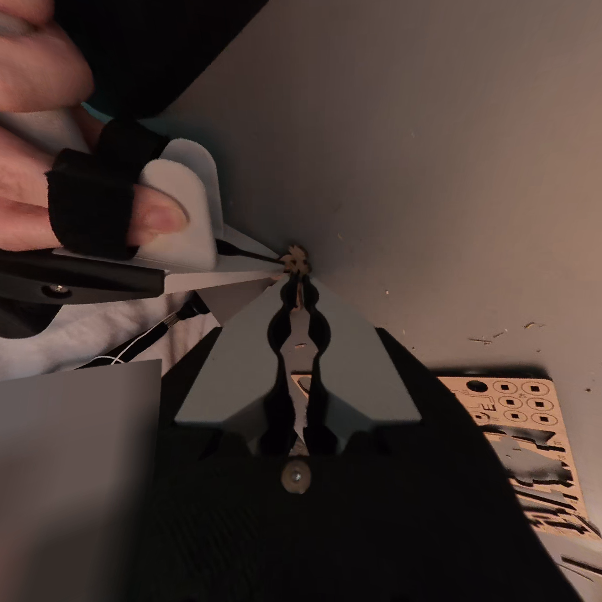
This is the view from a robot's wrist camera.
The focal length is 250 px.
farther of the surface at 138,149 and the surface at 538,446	The surface at 538,446
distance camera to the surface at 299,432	32 cm
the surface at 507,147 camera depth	9 cm
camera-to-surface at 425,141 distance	9 cm
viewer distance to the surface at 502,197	9 cm
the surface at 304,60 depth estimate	10 cm
